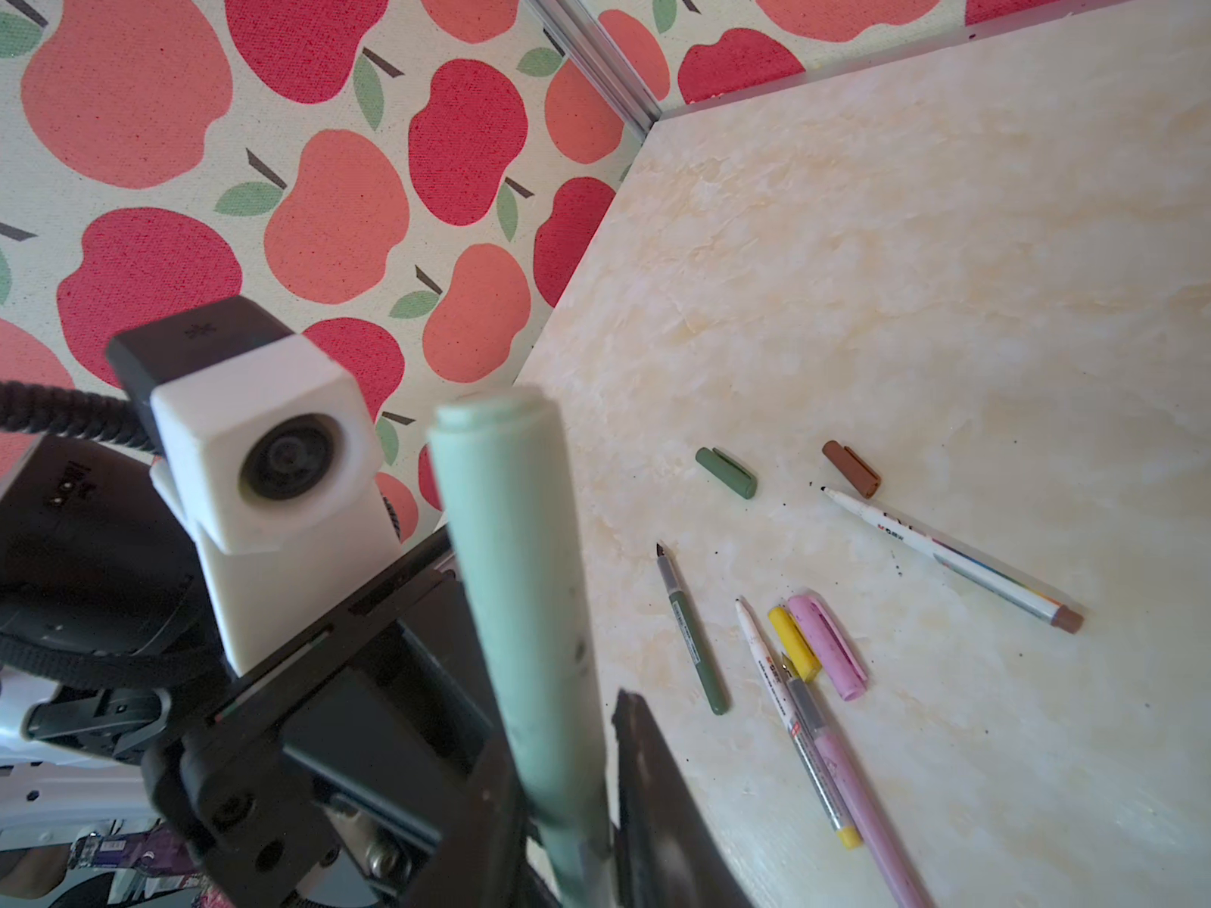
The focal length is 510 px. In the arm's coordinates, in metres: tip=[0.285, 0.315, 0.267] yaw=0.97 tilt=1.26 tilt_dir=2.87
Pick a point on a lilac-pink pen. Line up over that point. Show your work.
Lilac-pink pen: at (868, 818)
Going straight down, the gripper lands at: (946, 791)
Gap right in the picture ≈ -0.036 m
Gap up in the picture ≈ -0.009 m
Picture right, in the arm's axes = (cos(yaw), sin(yaw)) = (cos(0.97), sin(0.97)) = (0.565, 0.825)
Picture up, in the arm's axes = (-sin(yaw), cos(yaw)) = (-0.825, 0.565)
Move = gap right * picture right + gap up * picture up = -0.036 * (0.565, 0.825) + (-0.009) * (-0.825, 0.565) = (-0.013, -0.035) m
New position = tip + move = (0.285, 0.315) + (-0.013, -0.035) = (0.272, 0.280) m
Length of the move = sqrt((-0.013)^2 + (-0.035)^2) = 0.037 m
Lined up already (within 0.02 m)? 0.037 >= 0.02, so no
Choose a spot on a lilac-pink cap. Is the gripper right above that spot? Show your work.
Lilac-pink cap: at (823, 635)
Going straight down, the gripper lands at: (946, 791)
Gap right in the picture ≈ -0.031 m
Gap up in the picture ≈ 0.072 m
Picture right, in the arm's axes = (cos(yaw), sin(yaw)) = (cos(0.97), sin(0.97)) = (0.565, 0.825)
Picture up, in the arm's axes = (-sin(yaw), cos(yaw)) = (-0.825, 0.565)
Move = gap right * picture right + gap up * picture up = -0.031 * (0.565, 0.825) + 0.072 * (-0.825, 0.565) = (-0.077, 0.015) m
New position = tip + move = (0.285, 0.315) + (-0.077, 0.015) = (0.208, 0.330) m
Length of the move = sqrt((-0.077)^2 + 0.015^2) = 0.078 m
Lined up (within 0.02 m)? 0.078 >= 0.02, so no
